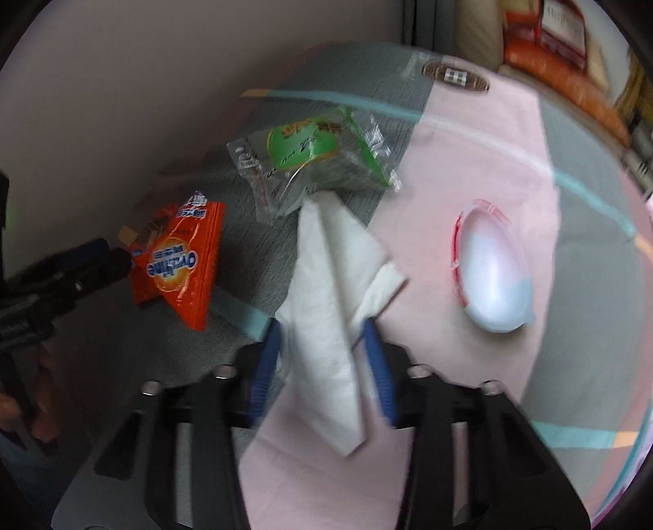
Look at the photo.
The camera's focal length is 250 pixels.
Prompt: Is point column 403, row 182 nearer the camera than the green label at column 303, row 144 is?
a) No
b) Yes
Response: a

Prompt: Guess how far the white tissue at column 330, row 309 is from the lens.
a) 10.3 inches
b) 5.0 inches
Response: b

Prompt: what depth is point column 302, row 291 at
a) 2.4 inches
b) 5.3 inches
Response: b

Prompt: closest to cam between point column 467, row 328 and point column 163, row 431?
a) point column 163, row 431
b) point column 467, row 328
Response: a

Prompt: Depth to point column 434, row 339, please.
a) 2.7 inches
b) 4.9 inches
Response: b

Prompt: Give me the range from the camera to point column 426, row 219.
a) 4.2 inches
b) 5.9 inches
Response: b

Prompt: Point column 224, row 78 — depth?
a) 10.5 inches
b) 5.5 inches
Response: a

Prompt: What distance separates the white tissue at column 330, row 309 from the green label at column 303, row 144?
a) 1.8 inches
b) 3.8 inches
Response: b

